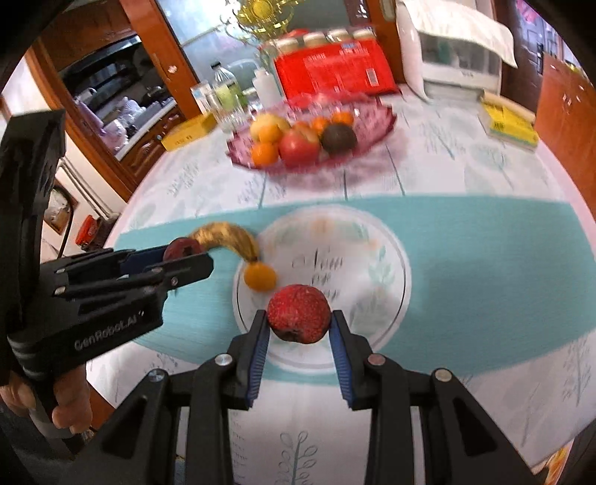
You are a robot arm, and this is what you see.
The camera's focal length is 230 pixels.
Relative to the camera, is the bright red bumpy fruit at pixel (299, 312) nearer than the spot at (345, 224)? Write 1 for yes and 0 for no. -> 1
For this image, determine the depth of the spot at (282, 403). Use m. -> 0.189
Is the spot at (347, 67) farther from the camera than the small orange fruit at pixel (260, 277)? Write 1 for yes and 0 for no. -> 1
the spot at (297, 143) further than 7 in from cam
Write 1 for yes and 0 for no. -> 1
